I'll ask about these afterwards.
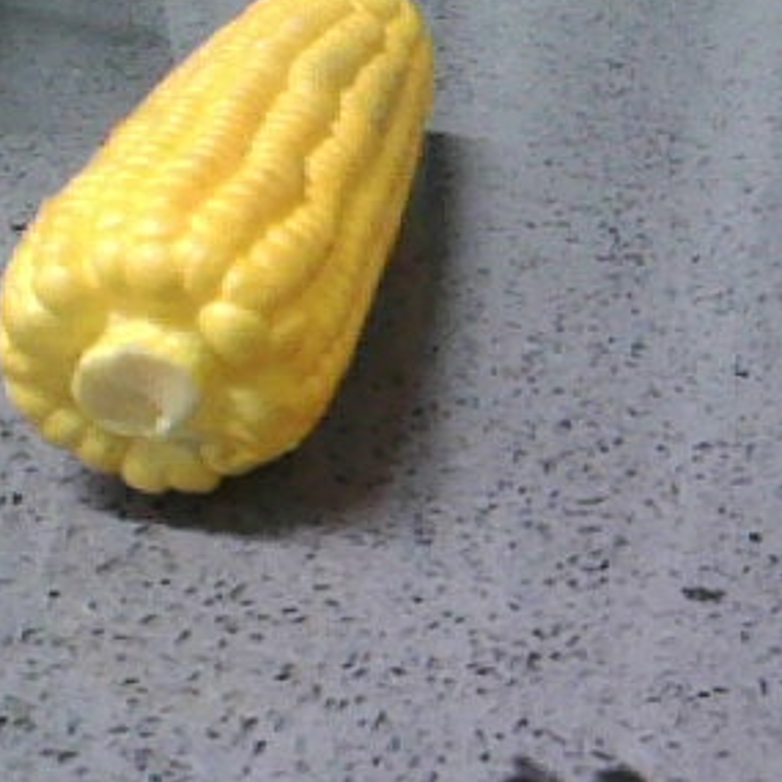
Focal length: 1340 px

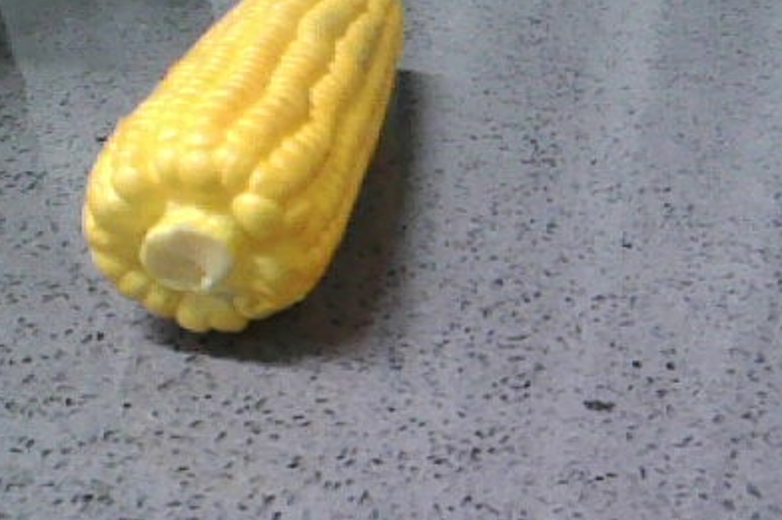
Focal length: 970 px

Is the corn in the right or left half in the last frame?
Left.
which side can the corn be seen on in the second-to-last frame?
Left.
